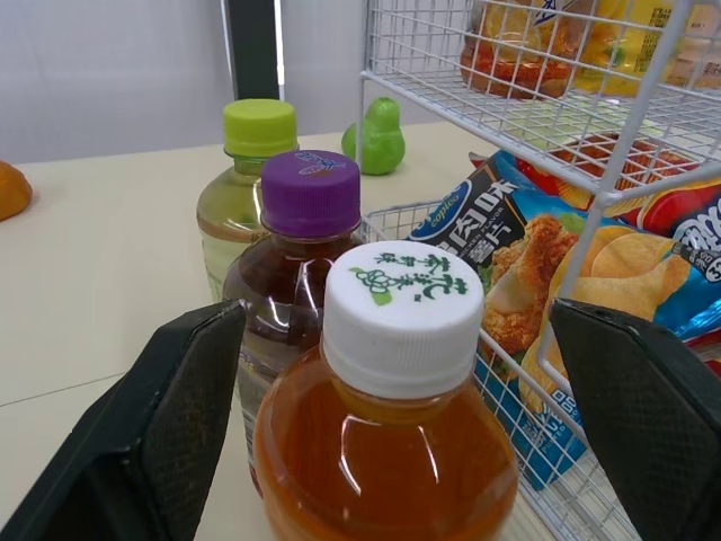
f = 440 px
Of the point at column 256, row 131 and the point at column 607, row 347, the camera is closer to the point at column 607, row 347.
From the point at column 30, row 179 to the point at column 576, row 366 it is 23.4 inches.
Relative to the camera, the point at column 287, row 506 sits at a depth of 3.7 inches.
Of the point at column 486, row 193 and the point at column 30, row 179, the one nearer the lens is the point at column 486, row 193.
Depth-wise, of the point at column 5, row 360 and the point at column 576, row 366, the nearer is the point at column 576, row 366.
